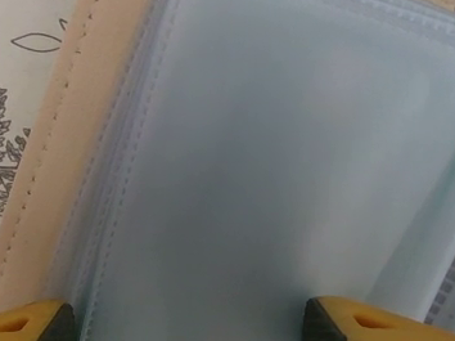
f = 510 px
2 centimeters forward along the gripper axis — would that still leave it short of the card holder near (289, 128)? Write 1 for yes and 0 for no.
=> 0
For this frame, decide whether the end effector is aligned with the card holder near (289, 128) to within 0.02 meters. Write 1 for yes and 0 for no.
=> 0
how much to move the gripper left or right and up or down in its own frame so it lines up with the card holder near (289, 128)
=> 1.7 centimeters right, 3.5 centimeters up
